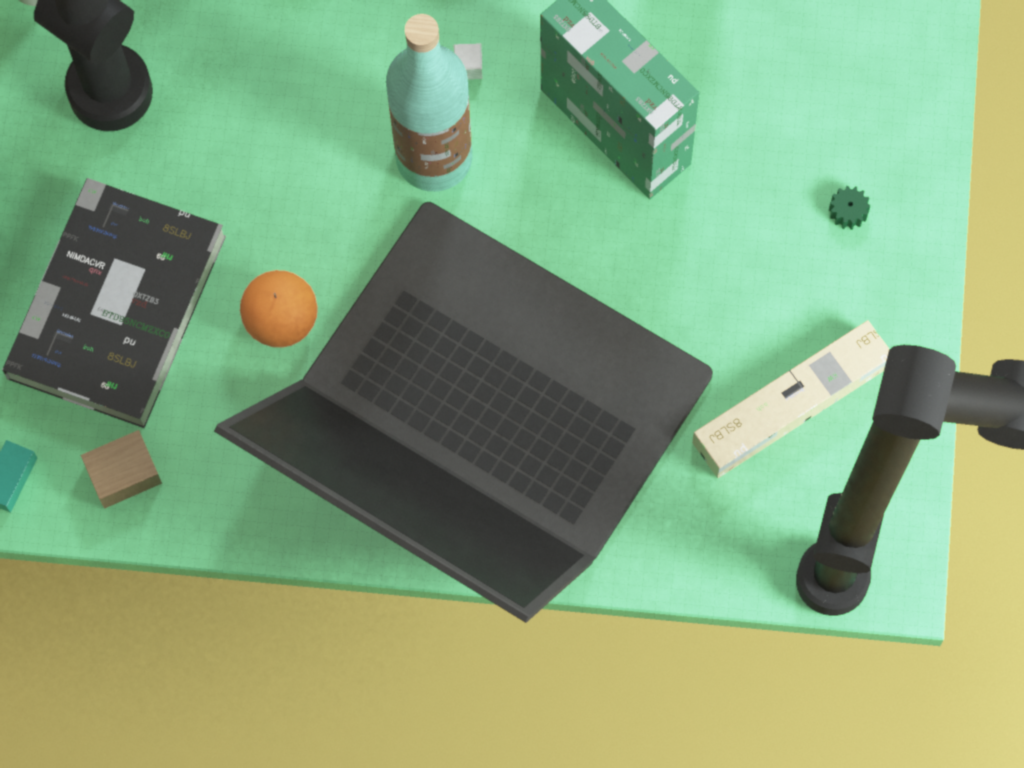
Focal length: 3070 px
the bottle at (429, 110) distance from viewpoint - 9.3 ft
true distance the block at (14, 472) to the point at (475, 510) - 1.4 ft
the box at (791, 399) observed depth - 9.5 ft
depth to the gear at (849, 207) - 9.8 ft
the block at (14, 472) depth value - 9.5 ft
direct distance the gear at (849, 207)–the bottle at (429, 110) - 1.4 ft
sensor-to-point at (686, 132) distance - 9.6 ft
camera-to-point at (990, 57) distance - 13.1 ft
